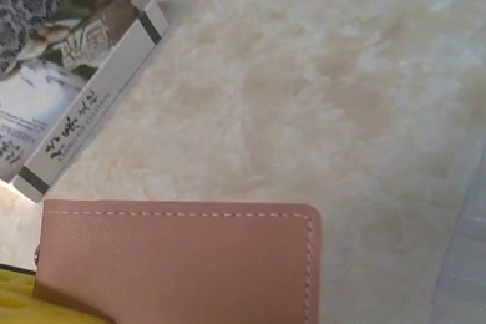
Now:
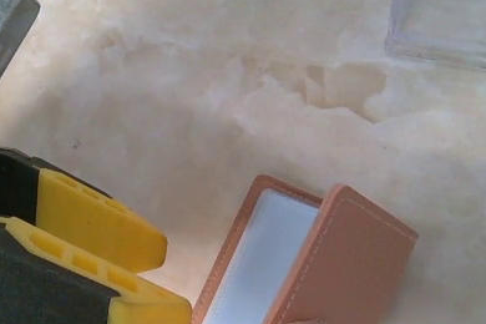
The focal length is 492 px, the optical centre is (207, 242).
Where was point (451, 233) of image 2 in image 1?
out of view
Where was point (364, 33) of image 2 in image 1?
[411, 320]
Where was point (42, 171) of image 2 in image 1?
moved
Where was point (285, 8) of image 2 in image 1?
[351, 289]
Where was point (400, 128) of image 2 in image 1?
out of view
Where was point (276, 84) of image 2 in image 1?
out of view
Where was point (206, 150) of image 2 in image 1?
out of view
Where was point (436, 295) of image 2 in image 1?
out of view
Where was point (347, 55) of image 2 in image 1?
out of view
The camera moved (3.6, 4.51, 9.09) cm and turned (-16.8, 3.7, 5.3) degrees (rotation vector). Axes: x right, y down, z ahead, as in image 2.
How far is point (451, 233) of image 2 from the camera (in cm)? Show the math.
Match in image 1: out of view, so can't triangulate
Depth ~ 20.6 cm
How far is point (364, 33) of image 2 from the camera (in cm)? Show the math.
Match in image 1: (411, 320)
Lens distortion: small
Without the rotation = (411, 320) rotated by (16.8, -3.7, -5.3) degrees = (374, 157)
Parallax in y = 157 - 33 = 124 px
Pixels from centre = 157 - 242 = -85 px
Depth = (focal length * move down - pixels from centre * move ahead) / parallax = (492 * 4.51 - (-85) * 9.09) / 124 = (2218.92 - (-772.65)) / 124 = 2991.57 / 124 = 24.1 cm
